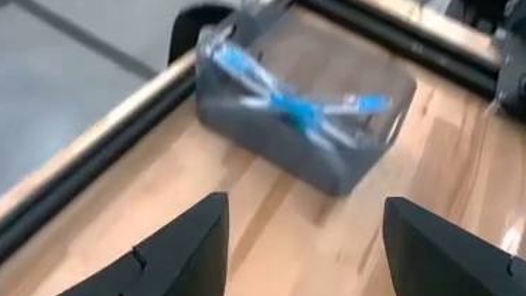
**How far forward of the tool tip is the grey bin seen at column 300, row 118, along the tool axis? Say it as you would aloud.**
Thirty-four centimetres

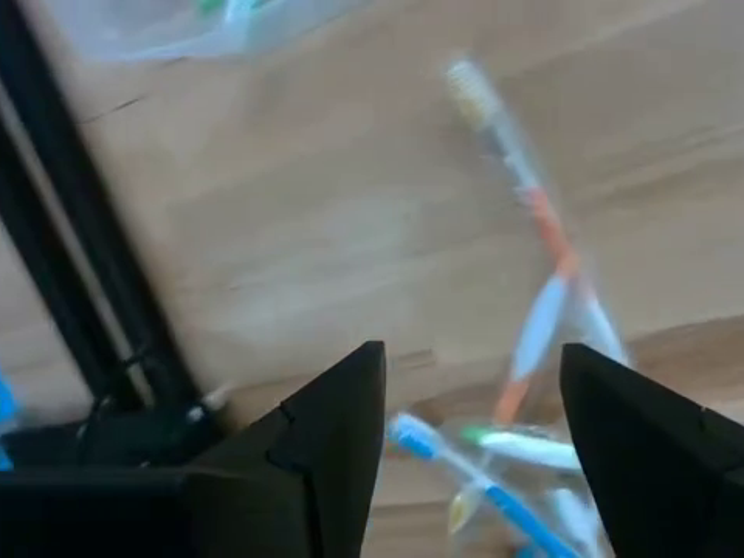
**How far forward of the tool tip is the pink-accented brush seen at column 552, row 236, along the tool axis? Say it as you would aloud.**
Fourteen centimetres

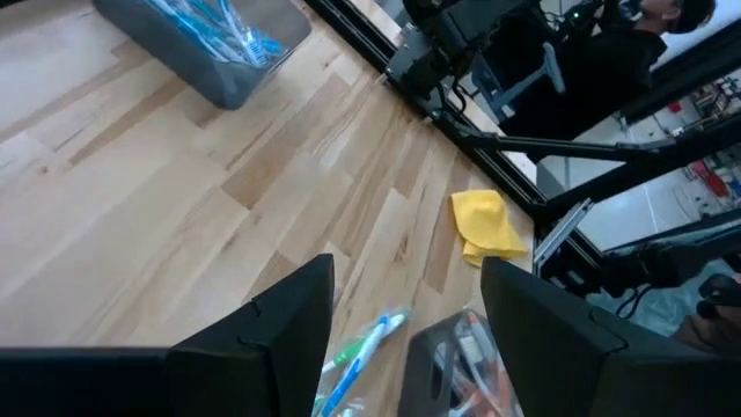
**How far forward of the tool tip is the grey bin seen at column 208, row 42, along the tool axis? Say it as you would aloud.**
Thirty-four centimetres

